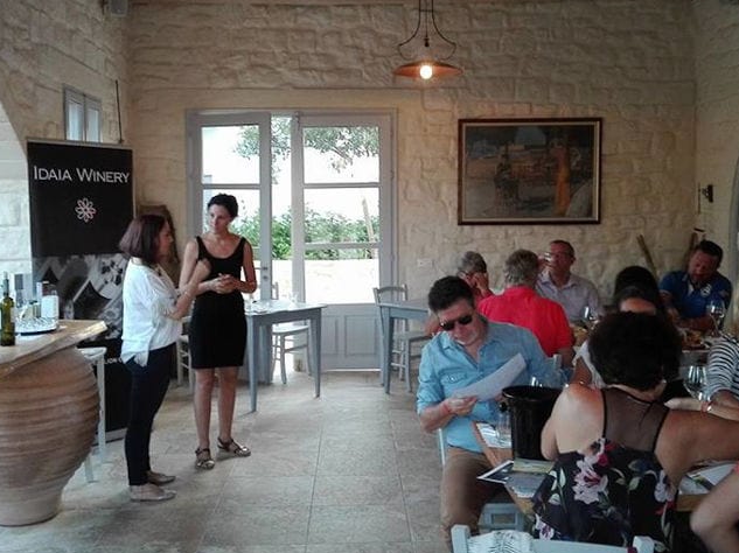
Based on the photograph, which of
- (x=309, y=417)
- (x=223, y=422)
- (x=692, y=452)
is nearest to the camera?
(x=692, y=452)

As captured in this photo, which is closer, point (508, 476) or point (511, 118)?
point (508, 476)

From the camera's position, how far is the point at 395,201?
23.8 feet

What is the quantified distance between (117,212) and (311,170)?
8.03ft

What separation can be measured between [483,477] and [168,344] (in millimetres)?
2389

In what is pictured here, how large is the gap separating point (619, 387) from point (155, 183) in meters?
5.80

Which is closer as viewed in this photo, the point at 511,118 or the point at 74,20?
the point at 74,20

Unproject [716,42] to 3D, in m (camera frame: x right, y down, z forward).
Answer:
(3.02, -2.04, 6.71)

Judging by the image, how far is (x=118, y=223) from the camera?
517cm

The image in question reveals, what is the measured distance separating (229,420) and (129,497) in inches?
33.6

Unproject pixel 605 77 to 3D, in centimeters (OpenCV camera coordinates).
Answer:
(218, -184, 714)

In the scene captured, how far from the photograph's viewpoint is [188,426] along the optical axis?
5.58 meters

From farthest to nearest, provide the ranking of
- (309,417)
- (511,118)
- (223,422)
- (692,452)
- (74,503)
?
(511,118) > (309,417) > (223,422) > (74,503) > (692,452)

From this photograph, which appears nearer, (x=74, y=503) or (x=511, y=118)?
(x=74, y=503)

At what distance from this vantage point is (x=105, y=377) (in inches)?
195

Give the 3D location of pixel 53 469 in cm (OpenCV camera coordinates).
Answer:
(-150, 91, 374)

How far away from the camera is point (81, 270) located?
193 inches

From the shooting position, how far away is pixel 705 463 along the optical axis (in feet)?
7.88

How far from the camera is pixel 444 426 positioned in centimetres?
303

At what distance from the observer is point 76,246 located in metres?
4.86

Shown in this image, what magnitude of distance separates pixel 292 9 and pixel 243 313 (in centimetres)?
349

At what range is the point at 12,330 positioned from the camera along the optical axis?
3257 mm

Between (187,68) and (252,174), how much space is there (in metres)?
1.13
